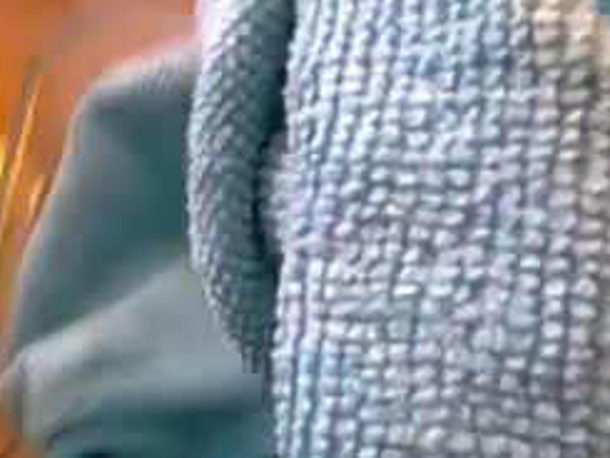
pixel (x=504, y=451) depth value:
6 centimeters
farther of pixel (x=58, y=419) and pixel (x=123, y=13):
pixel (x=123, y=13)
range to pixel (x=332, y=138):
7 centimeters
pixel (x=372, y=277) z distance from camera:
7 centimeters
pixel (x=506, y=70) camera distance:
7 centimeters
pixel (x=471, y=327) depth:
6 centimeters
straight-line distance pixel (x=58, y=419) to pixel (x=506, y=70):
15 centimeters
